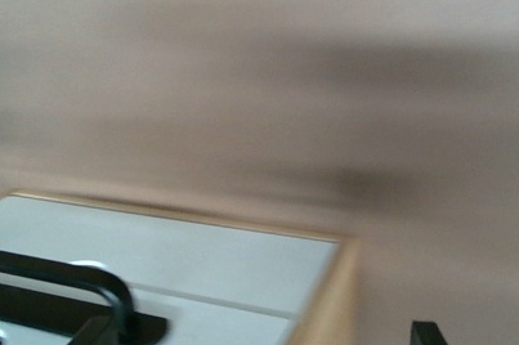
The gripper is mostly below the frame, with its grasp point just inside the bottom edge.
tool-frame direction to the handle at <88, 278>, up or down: down
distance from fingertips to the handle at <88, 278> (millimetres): 154
